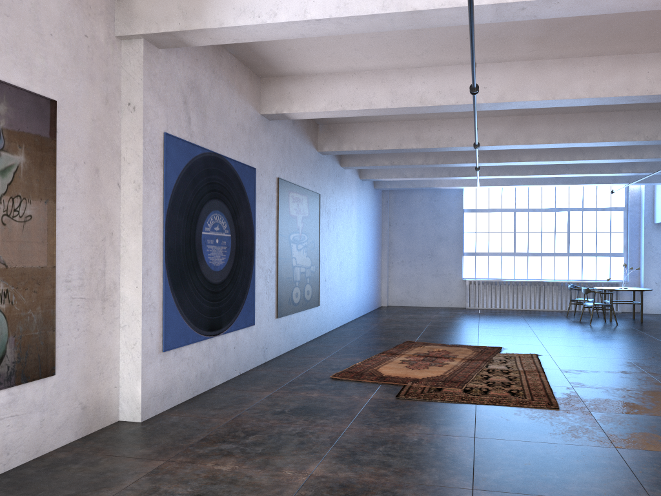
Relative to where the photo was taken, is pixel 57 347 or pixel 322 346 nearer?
pixel 57 347

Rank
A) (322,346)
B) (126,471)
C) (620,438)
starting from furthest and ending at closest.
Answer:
(322,346), (620,438), (126,471)

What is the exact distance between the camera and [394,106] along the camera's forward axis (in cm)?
748

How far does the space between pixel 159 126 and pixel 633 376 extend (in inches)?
251

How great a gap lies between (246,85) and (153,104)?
2.27m

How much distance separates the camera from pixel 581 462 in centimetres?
423

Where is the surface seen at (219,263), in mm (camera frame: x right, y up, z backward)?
(-1582, -31, -6663)

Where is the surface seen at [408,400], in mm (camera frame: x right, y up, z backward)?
(571, -1477, -6025)

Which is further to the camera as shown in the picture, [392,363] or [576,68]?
[392,363]

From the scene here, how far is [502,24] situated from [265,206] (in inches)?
154

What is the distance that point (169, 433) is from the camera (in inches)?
191

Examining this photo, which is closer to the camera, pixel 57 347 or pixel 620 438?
pixel 57 347

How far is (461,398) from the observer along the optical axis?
609 centimetres

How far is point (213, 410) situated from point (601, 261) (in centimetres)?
1401

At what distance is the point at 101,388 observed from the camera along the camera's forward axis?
4976mm

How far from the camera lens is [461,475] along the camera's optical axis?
13.0 ft

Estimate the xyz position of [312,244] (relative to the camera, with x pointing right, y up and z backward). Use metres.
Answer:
(-0.76, 0.29, -10.34)

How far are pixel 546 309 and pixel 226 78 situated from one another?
1260cm

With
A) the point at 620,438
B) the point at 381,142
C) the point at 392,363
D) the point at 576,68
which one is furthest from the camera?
the point at 381,142

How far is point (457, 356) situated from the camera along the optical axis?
8.50 metres

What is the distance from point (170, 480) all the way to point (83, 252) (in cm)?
205

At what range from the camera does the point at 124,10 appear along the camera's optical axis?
5.09 m

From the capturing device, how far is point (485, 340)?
34.3 ft
